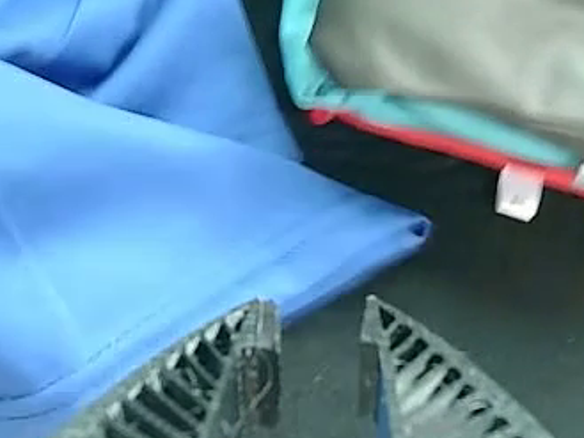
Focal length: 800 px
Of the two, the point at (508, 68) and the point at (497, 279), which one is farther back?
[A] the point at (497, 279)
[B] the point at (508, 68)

[A] the point at (497, 279)

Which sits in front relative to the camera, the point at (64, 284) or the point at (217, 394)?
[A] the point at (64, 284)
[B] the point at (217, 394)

[B] the point at (217, 394)

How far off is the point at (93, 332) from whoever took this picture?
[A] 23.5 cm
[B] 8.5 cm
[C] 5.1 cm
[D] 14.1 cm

[A] 23.5 cm

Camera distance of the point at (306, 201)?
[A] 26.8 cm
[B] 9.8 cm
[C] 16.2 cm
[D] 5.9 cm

[A] 26.8 cm

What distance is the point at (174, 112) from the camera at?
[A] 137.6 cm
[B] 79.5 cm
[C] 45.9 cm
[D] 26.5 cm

[D] 26.5 cm

